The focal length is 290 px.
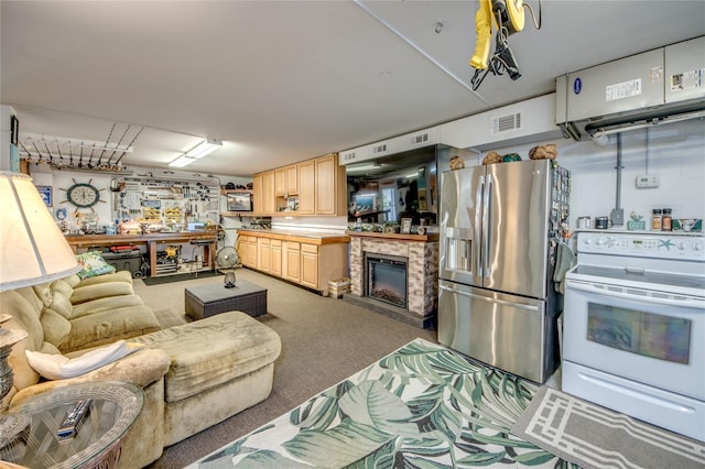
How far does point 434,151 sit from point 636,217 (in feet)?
6.40

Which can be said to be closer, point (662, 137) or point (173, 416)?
point (173, 416)

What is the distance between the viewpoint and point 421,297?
11.4ft

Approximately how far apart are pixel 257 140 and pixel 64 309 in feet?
9.52

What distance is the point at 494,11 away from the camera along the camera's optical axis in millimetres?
1038

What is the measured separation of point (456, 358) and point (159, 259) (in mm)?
6613

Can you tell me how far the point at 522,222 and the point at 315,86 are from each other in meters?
2.12

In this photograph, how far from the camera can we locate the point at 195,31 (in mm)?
1770

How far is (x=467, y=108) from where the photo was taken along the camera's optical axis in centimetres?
303

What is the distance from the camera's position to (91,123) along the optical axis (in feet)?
11.4

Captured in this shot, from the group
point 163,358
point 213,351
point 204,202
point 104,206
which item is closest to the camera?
point 163,358

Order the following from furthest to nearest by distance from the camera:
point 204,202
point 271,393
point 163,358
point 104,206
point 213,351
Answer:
point 204,202
point 104,206
point 271,393
point 213,351
point 163,358

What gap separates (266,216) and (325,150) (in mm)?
3415

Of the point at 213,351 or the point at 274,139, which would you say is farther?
the point at 274,139

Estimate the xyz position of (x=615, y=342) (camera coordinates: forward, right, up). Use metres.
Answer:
(1.99, 1.83, -0.76)

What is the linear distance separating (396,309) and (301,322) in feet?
4.03

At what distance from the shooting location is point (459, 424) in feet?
6.08

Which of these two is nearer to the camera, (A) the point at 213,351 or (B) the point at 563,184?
(A) the point at 213,351

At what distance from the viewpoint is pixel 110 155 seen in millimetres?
5152

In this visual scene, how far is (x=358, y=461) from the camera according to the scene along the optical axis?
1.55m

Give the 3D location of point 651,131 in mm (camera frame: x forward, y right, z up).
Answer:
(2355, 2472, 851)

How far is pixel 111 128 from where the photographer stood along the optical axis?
145 inches

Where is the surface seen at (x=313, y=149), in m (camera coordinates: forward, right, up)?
(4.81, -0.66, 1.44)
